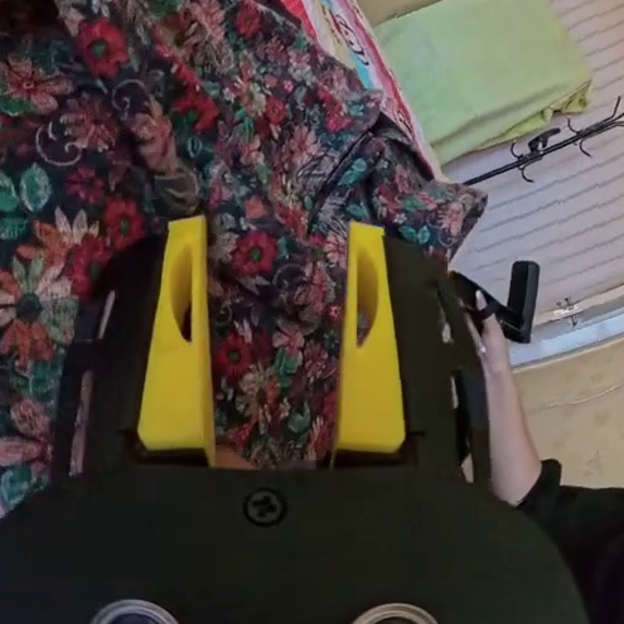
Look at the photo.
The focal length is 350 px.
| point (x=499, y=125) depth estimate | 1.95 meters. |
| viewer distance to point (x=422, y=27) | 1.78 meters. |
| point (x=386, y=30) → point (x=499, y=125) length | 1.00 meters. |
| point (x=523, y=35) range from camera | 1.64 meters. |
| point (x=517, y=106) camera distance | 1.83 meters. |
| range point (x=517, y=106) to point (x=422, y=27) | 0.82 meters. |
| point (x=386, y=30) depth | 1.85 meters. |
| point (x=430, y=130) distance from viewpoint | 1.99 meters. |
